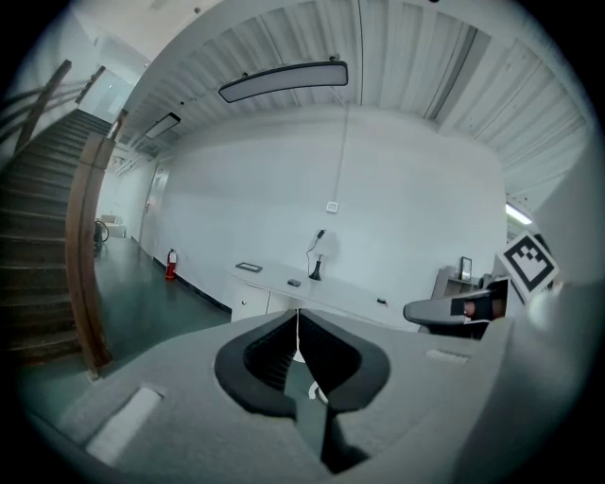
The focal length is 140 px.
Please compare pixel 371,295 and pixel 176,267 and say which is nearer to the camera. -> pixel 371,295
Between pixel 209,151 and pixel 416,233, which is further from where the shot was taken? -> pixel 209,151
the depth at pixel 277,282? -> 81.4 cm
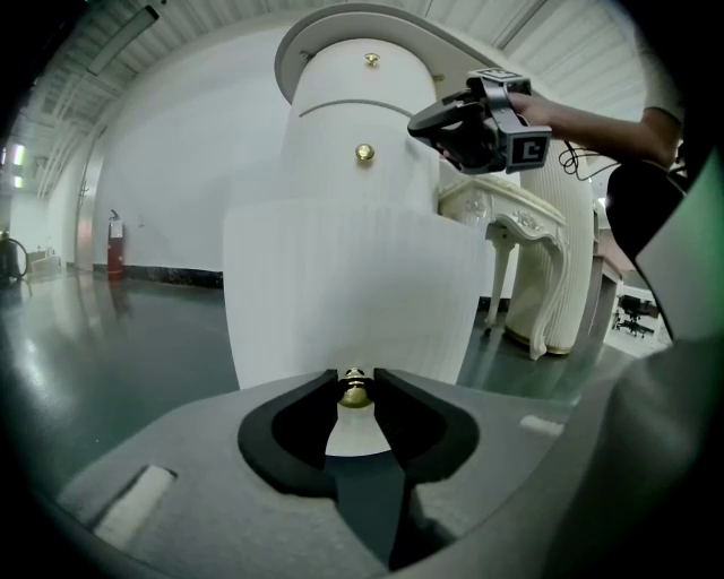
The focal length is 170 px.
Please compare pixel 434,191 and pixel 327,197 and say which is nearer to the camera. -> pixel 327,197
Between pixel 485,382 and pixel 313,162, which is further from where the shot was taken? -> pixel 485,382
the depth at pixel 420,195? -> 25.8 cm
